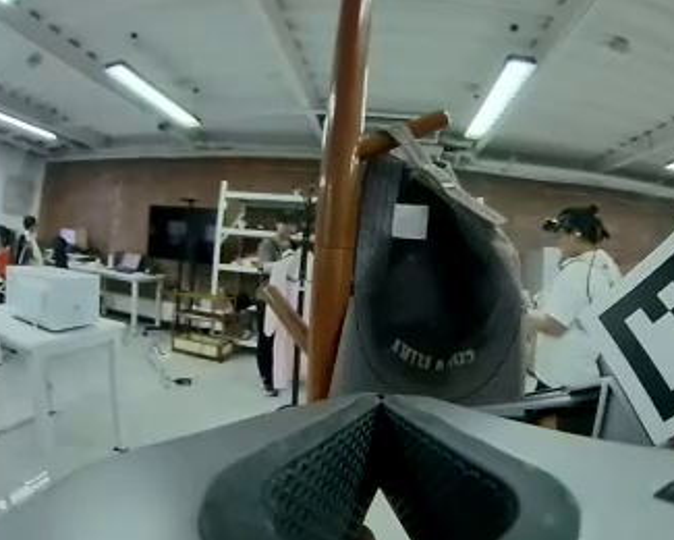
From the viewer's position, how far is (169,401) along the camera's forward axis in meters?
2.308

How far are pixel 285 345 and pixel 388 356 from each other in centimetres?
221.7

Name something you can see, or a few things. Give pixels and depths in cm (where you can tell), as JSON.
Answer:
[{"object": "cap", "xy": [428, 308]}, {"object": "stand", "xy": [345, 131], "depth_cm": 23.7}]

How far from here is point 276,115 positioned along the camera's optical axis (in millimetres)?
3296

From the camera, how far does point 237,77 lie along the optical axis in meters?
2.637

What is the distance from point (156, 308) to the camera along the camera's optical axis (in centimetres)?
411.0

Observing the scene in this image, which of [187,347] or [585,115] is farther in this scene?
[187,347]

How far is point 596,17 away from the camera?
120.8 cm

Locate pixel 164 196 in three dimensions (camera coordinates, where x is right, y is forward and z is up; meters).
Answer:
(-2.454, 4.148, 1.004)

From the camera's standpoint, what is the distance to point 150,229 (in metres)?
4.098

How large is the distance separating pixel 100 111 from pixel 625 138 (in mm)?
6367

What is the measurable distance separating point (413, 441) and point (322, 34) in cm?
259.7

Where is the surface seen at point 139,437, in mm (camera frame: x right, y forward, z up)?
(-1297, 1799, -1095)

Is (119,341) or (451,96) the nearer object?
(119,341)

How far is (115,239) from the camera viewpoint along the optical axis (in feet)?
13.829

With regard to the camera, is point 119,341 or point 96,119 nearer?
point 119,341

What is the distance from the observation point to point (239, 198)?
12.323ft

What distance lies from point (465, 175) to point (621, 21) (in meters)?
2.396
